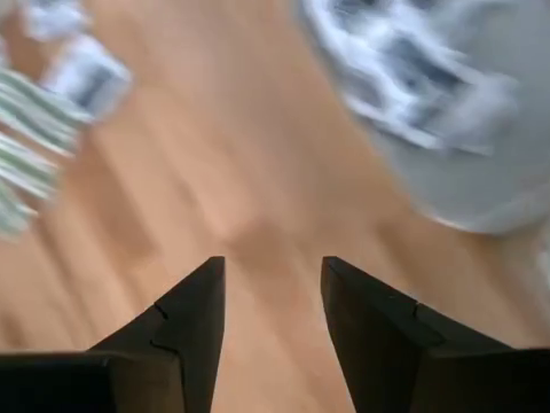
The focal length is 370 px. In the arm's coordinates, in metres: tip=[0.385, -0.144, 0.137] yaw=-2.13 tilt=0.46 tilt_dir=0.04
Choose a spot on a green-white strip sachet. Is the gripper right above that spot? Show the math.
Green-white strip sachet: at (5, 158)
Going straight down, the gripper lands at: (317, 237)
Gap right in the picture ≈ -0.251 m
Gap up in the picture ≈ 0.060 m
Picture right, in the arm's axes = (cos(yaw), sin(yaw)) = (cos(-2.13), sin(-2.13)) = (-0.531, -0.848)
Picture up, in the arm's axes = (-sin(yaw), cos(yaw)) = (0.848, -0.531)
Move = gap right * picture right + gap up * picture up = -0.251 * (-0.531, -0.848) + 0.060 * (0.848, -0.531) = (0.184, 0.181) m
Goal = tip + move = (0.385, -0.144) + (0.184, 0.181) = (0.569, 0.037) m
Distance to move = sqrt(0.184^2 + 0.181^2) = 0.258 m
Lined up (within 0.02 m)? 0.258 >= 0.02, so no
